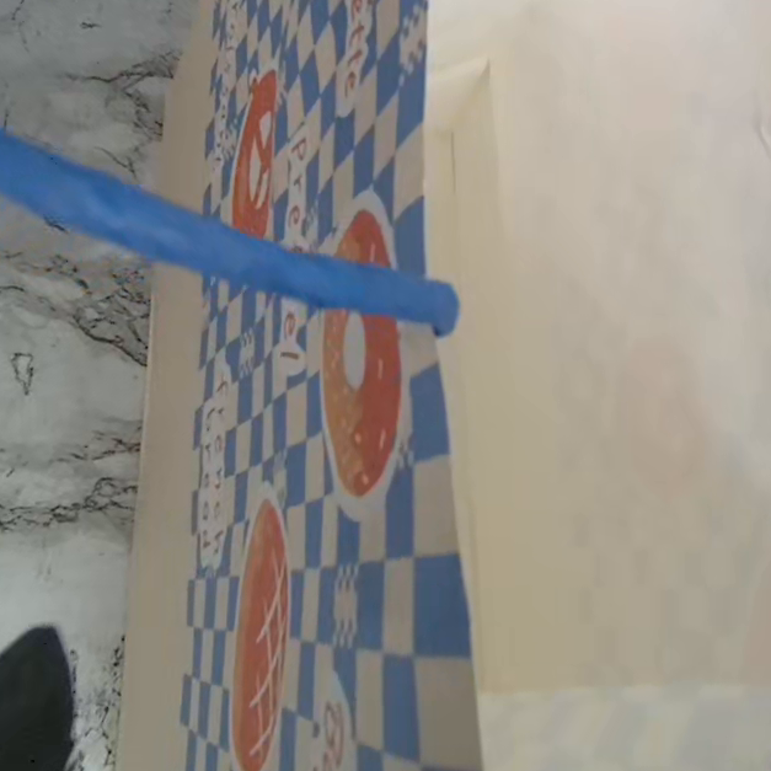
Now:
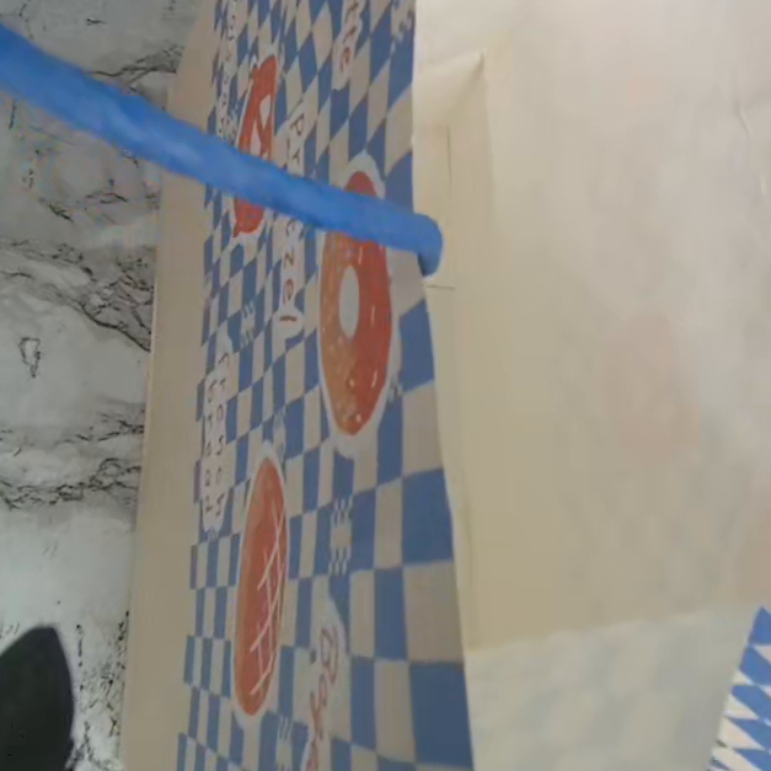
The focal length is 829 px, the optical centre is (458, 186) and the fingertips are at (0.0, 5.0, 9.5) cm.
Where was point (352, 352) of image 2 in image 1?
[357, 406]
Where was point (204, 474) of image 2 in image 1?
[202, 506]
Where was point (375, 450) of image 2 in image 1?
[384, 519]
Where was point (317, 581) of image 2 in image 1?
[321, 648]
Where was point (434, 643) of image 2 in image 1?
[449, 748]
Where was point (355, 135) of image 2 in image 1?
[361, 170]
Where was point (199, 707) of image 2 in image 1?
[196, 754]
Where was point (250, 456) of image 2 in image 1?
[249, 495]
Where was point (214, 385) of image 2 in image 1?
[212, 413]
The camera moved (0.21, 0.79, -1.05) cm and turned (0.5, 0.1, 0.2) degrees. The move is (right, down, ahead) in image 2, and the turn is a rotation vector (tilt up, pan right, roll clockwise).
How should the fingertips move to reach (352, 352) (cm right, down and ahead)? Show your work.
In image 1: (357, 406)
Lens distortion: small
With the camera's turn undone = (357, 406) rotated by (-0.5, -0.1, -0.2) degrees = (356, 414)
Parallax in y = 414 − 352 = 62 px
Pixels from centre = 414 − 186 = 228 px
Depth = (focal length × move down − pixels from centre × move ahead) / parallax = (829 × 0.79 − 228 × (-1.05)) / 62 = (654.91 − (-239.4)) / 62 = 894.31 / 62 = 14.4 cm
Right of the camera ≈ -1.9 cm
Down from the camera ≈ 2.7 cm
From the fingertips = (right, down, depth) − fingertips = (-1.9, 2.7, 14.4) − (0.0, 5.0, 9.5) = (-1.9, -2.3, 4.9) cm
If I closed now, would that point be between the fingertips? no
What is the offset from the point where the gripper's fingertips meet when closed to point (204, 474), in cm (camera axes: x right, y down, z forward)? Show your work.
In image 1: (202, 506)
Lens distortion: small
With the camera's turn undone = (202, 506) rotated by (-0.5, -0.1, -0.2) degrees = (201, 515)
Parallax in y = 515 − 474 = 41 px
Pixels from centre = 515 − 186 = 329 px
Depth = (focal length × move down − pixels from centre × move ahead) / parallax = (829 × 0.79 − 329 × (-1.05)) / 41 = (654.91 − (-345.45)) / 41 = 1000.36 / 41 = 24.4 cm
Right of the camera ≈ -7.5 cm
Down from the camera ≈ 8.0 cm
From the fingertips = (right, down, depth) − fingertips = (-7.5, 8.0, 24.4) − (0.0, 5.0, 9.5) = (-7.5, 3.0, 14.9) cm
If I closed now, would that point be between the fingertips? no
